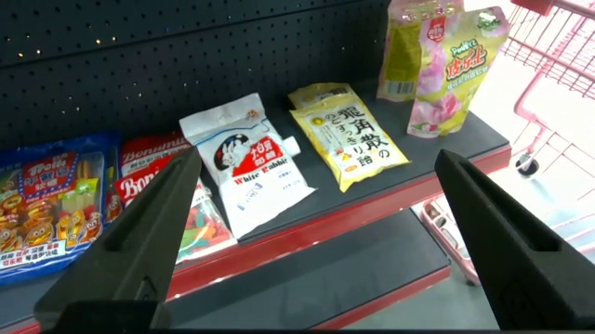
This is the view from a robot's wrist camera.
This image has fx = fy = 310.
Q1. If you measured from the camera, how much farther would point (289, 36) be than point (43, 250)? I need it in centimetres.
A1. Taking point (43, 250) as the reference, point (289, 36) is farther away by 16.8 centimeters.

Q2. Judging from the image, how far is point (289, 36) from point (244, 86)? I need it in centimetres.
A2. The distance from point (289, 36) to point (244, 86) is 12.2 centimeters.

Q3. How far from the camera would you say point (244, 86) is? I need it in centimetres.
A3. The z-distance from the camera to point (244, 86) is 57.3 centimeters.

